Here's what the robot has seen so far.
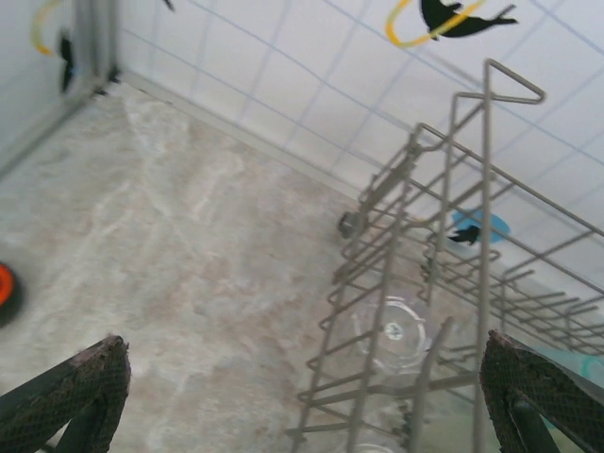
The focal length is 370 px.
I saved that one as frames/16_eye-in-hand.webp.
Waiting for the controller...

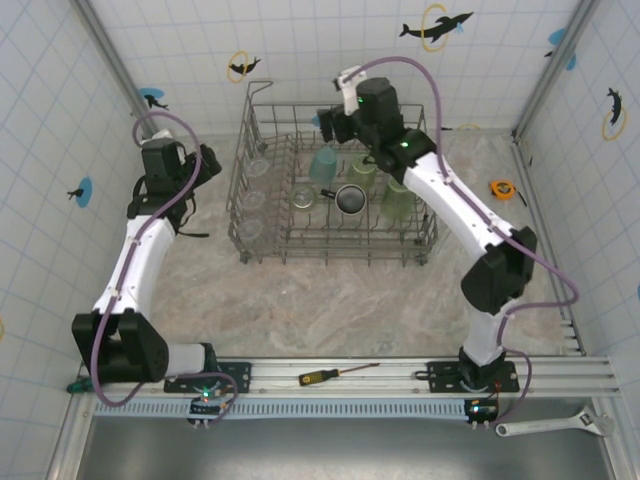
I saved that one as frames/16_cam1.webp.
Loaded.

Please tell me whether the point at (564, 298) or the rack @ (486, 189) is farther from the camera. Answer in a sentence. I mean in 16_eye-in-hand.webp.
The point at (564, 298) is further away.
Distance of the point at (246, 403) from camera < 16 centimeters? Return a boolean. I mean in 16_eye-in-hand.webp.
false
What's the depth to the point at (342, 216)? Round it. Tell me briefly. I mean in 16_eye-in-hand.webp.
Close to 45 centimeters.
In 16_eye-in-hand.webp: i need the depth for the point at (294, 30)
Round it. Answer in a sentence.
That's 40 centimeters.
